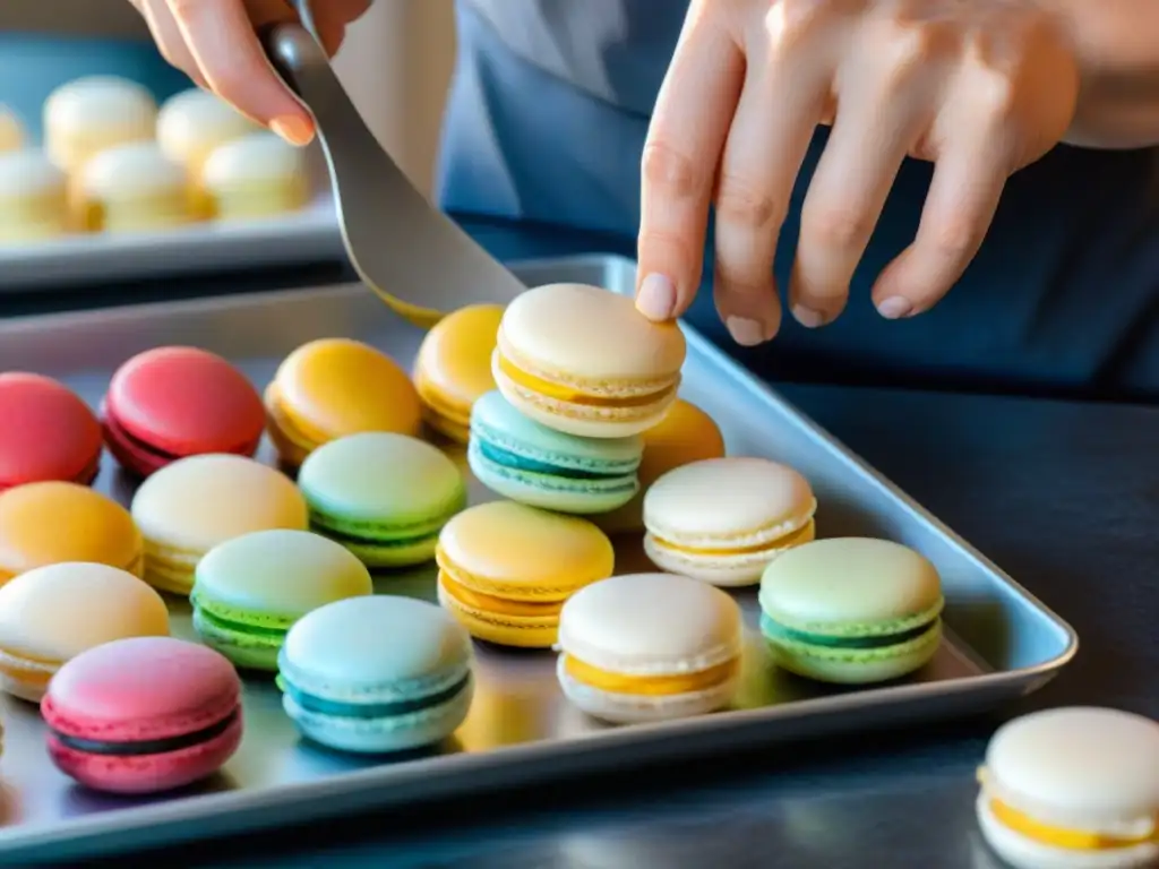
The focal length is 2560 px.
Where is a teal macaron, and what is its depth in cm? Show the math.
Pixel: (377, 676)
Edge pixels: (277, 680), (470, 671)
Size in the image = √((470 - 277)² + (680 - 671)²) = 193 px
Physical size ≈ 4.5 cm
Depth = focal length · physical size / size in the image = 2560 · 4.5 / 193 = 59.7 cm
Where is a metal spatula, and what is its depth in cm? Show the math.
Pixel: (385, 199)
Edge pixels: (272, 28), (454, 308)
Size in the image = √((454 - 272)² + (308 - 28)²) = 334 px
Physical size ≈ 10.5 cm
Depth = focal length · physical size / size in the image = 2560 · 10.5 / 334 = 80.5 cm
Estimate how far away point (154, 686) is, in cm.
57.7
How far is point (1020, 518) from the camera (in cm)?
72.7
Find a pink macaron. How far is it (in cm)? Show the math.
Pixel: (143, 714)
Edge pixels: (50, 725), (240, 700)
Size in the image = √((240 - 50)² + (725 - 700)²) = 192 px
Physical size ≈ 4.3 cm
Depth = focal length · physical size / size in the image = 2560 · 4.3 / 192 = 57.3 cm
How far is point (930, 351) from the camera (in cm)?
88.1
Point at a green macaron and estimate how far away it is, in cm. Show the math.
Pixel: (851, 610)
Edge pixels: (761, 608), (942, 610)
Size in the image = √((942 - 761)² + (610 - 608)²) = 181 px
Physical size ≈ 4.4 cm
Depth = focal length · physical size / size in the image = 2560 · 4.4 / 181 = 62.2 cm
